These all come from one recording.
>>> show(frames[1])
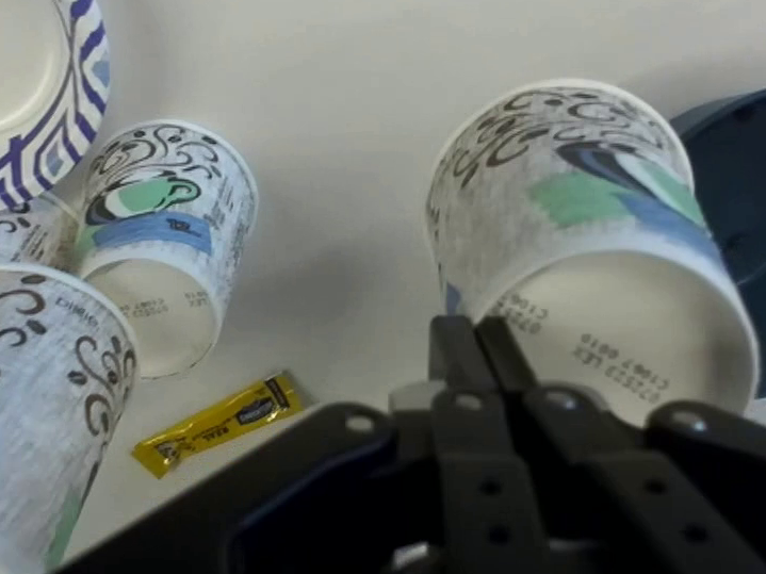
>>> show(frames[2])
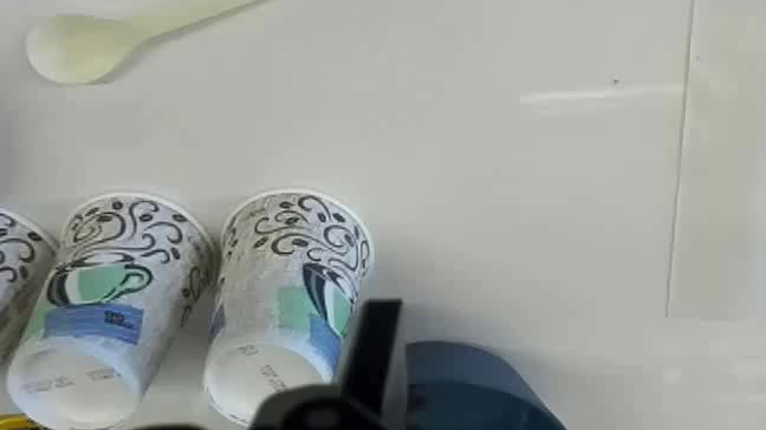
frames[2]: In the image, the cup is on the left.
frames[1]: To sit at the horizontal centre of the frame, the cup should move right.
